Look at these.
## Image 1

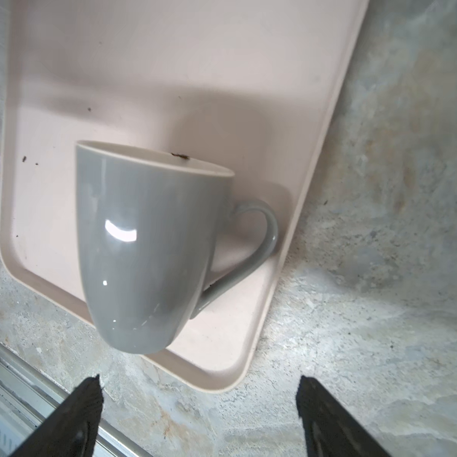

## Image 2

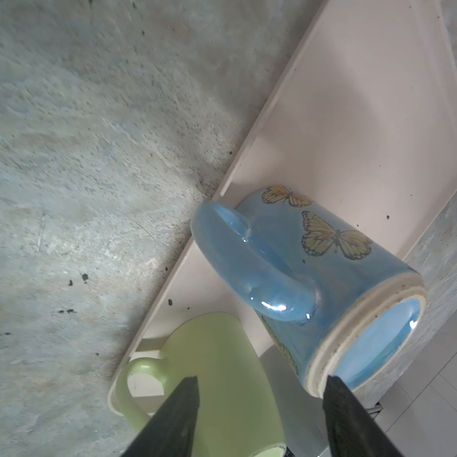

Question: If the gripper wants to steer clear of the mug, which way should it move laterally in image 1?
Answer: Right.

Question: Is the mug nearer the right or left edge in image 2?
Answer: Right.

